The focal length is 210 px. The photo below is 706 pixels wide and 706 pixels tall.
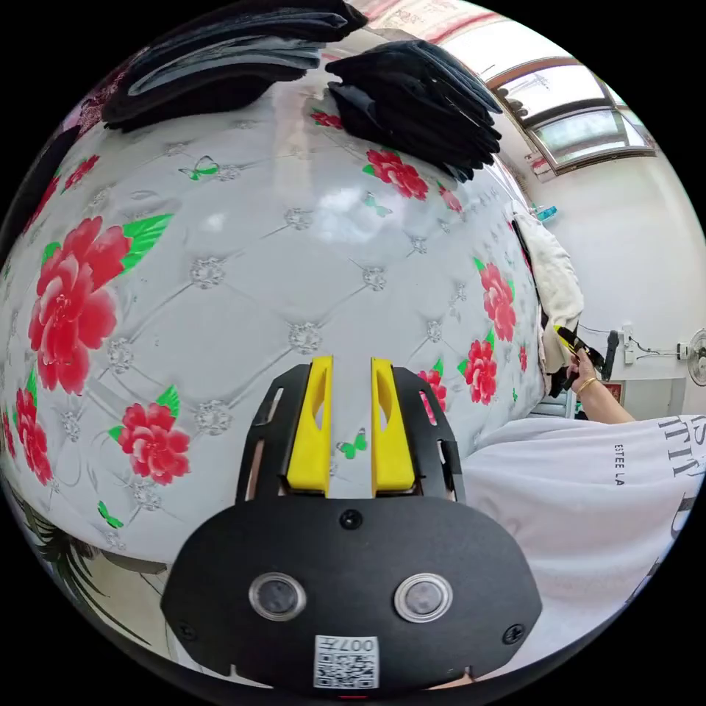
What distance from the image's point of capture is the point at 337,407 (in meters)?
0.238

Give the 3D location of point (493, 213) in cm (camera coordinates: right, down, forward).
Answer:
(51.7, -54.6, 55.5)

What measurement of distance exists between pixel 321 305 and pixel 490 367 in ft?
1.303

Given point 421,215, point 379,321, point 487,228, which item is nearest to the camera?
point 379,321

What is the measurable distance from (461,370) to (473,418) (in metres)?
0.107

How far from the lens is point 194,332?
16.7 cm

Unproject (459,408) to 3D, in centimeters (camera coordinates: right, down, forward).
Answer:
(19.1, 9.0, 34.5)

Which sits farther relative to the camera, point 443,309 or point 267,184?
point 443,309

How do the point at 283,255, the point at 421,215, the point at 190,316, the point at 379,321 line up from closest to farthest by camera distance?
the point at 190,316
the point at 283,255
the point at 379,321
the point at 421,215

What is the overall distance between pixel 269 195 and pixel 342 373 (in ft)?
0.824

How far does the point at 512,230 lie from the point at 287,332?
106.7 cm

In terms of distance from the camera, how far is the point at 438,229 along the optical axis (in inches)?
14.13

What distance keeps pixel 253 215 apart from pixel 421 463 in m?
0.287

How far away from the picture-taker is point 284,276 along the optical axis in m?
0.214

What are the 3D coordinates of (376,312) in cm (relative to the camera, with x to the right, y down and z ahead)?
(2.8, -6.2, 27.0)

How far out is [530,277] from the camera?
2.259 ft

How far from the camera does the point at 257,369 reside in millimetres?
197

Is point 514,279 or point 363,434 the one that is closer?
point 363,434

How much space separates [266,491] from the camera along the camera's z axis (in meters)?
0.056

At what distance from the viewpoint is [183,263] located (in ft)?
0.520

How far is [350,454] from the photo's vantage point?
0.237 meters

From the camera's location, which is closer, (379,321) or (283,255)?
(283,255)

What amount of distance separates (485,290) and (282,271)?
0.459m
